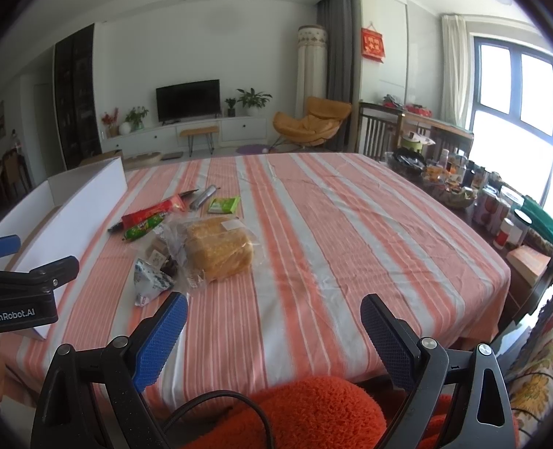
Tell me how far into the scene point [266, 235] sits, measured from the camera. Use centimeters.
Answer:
The camera is separated from point [266, 235] by 37.6 cm.
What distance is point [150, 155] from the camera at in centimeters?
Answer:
Point [150, 155] sits 251.9 cm from the camera.
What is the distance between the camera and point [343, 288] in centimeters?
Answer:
Relative to the camera, point [343, 288] sits at a depth of 27.8 cm.
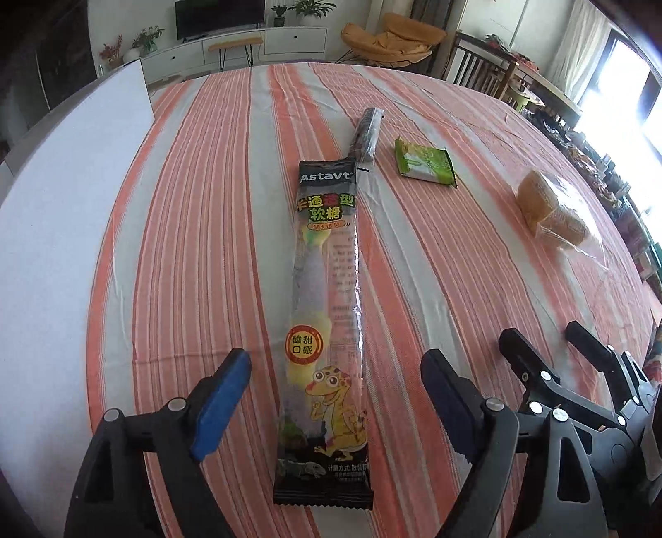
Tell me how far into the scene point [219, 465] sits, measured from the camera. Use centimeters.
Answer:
The camera is separated from point [219, 465] by 9.1 cm.
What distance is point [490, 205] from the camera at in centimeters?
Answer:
Point [490, 205] sits 20.1 cm from the camera.
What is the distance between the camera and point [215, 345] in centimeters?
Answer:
Relative to the camera, point [215, 345] sits at a depth of 11.9 cm.
